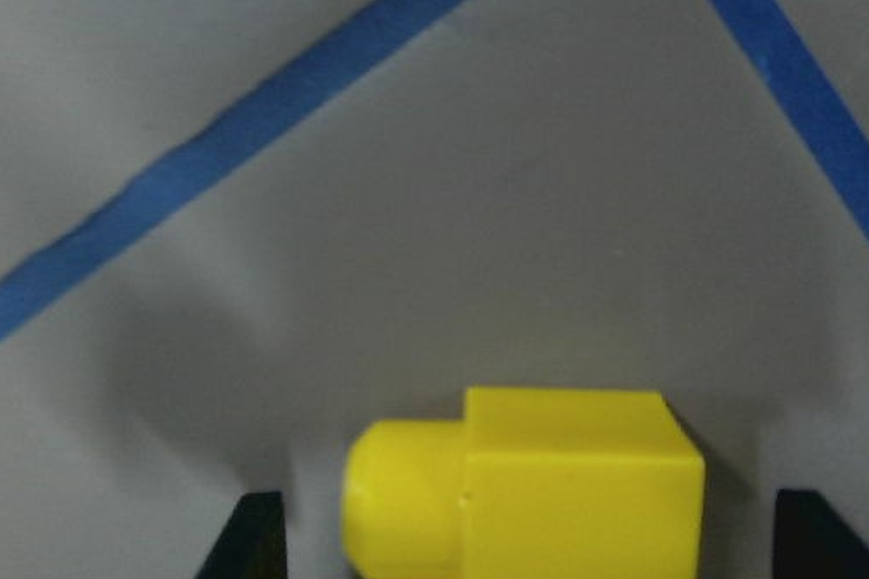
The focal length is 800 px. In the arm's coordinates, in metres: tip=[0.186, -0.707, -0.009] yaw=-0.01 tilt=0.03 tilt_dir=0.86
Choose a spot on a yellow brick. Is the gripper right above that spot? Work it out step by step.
Yellow brick: at (543, 505)
Spot straight below the gripper: (533, 503)
Error right in the picture: about -0.001 m
Error up in the picture: about 0.014 m
Picture right, in the arm's axes = (cos(yaw), sin(yaw)) = (cos(-0.01), sin(-0.01)) = (1.000, -0.010)
Picture up, in the arm's axes = (-sin(yaw), cos(yaw)) = (0.010, 1.000)
Move = error right * picture right + error up * picture up = -0.001 * (1.000, -0.010) + 0.014 * (0.010, 1.000) = (-0.001, 0.014) m
Goal = tip + move = (0.186, -0.707) + (-0.001, 0.014) = (0.185, -0.693) m
Length of the move = sqrt((-0.001)^2 + 0.014^2) = 0.014 m
Lined up (within 0.02 m)? 0.014 < 0.02, so yes
